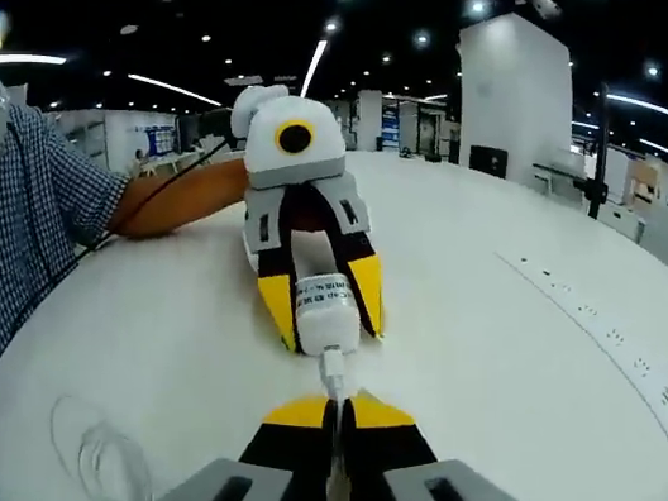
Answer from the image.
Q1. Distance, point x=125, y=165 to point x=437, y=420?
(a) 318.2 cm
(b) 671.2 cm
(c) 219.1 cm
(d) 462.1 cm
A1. b

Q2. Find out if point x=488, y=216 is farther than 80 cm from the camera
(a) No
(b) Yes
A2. a

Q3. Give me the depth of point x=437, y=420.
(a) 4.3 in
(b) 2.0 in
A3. a

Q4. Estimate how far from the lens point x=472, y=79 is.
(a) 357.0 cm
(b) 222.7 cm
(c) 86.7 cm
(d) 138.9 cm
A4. b

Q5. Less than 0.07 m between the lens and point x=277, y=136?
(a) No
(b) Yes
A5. a

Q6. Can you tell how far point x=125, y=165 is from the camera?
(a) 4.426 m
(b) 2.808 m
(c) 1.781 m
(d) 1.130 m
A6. a

